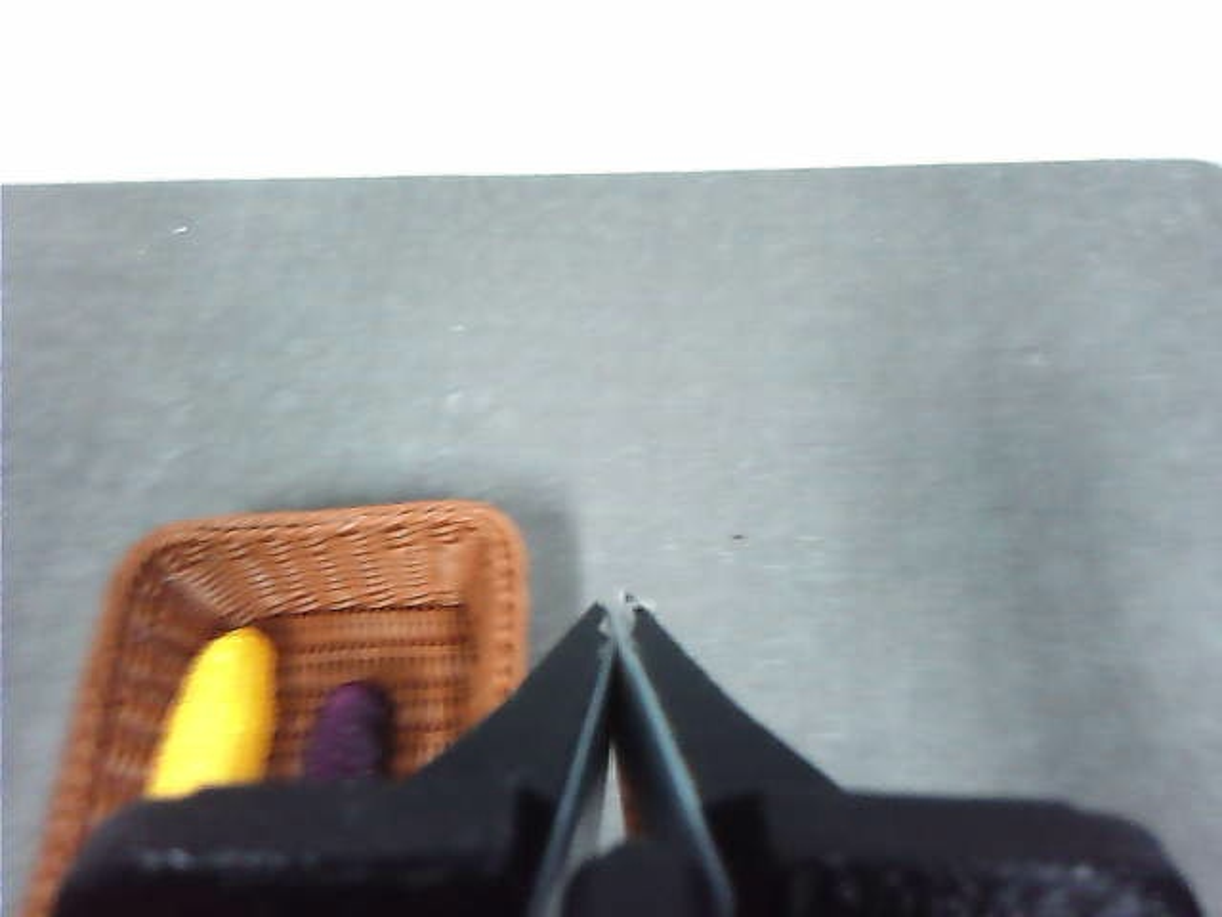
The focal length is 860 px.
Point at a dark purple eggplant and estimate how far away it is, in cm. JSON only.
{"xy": [348, 728], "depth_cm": 37.9}
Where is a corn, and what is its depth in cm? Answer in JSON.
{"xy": [216, 713], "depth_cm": 38.3}
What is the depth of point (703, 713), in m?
0.093
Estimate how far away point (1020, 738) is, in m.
0.419
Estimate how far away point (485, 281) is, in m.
0.560
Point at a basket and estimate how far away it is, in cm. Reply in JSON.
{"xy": [304, 575], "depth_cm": 43.0}
